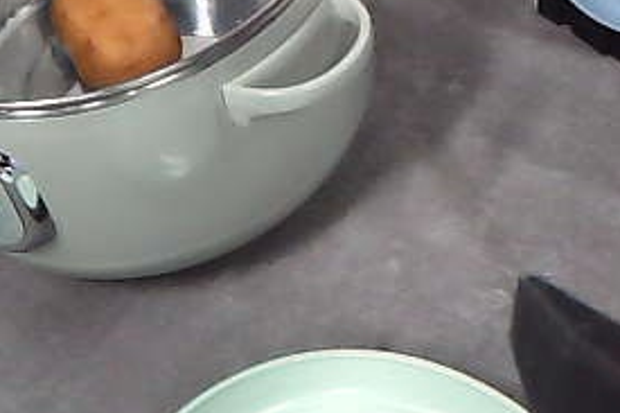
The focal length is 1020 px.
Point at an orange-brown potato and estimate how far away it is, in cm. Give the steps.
Location: (113, 25)
Opposite edges: (65, 48), (162, 0)
Apparent span = sqrt((162 - 65)**2 + (48 - 0)**2) = 108 px
Actual span ~ 5.6 cm
Distance from the camera = focal length * actual span / apparent span = 1020 * 5.6 / 108 = 52.9 cm
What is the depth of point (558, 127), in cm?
51.1
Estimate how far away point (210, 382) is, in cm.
45.9
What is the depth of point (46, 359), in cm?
48.8
